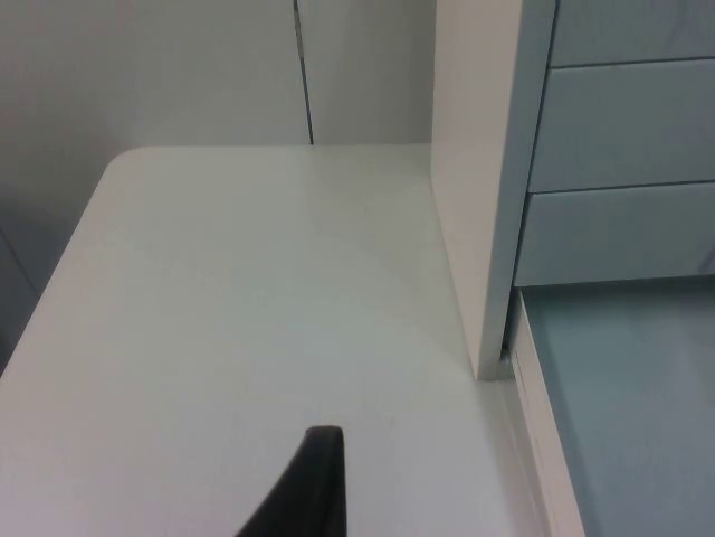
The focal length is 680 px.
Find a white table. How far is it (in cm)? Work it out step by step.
Location: (256, 312)
Endpoints: (21, 340), (463, 340)
Size in pixels = 463 − 21 = 442 px
Actual size ≈ 35.3 cm
Distance from the camera = focal length × actual size ÷ size in pixels = 680 × 35.3 ÷ 442 = 54.3 cm
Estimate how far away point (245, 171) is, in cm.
71.7
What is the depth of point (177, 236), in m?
0.644
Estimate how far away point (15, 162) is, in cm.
76.6
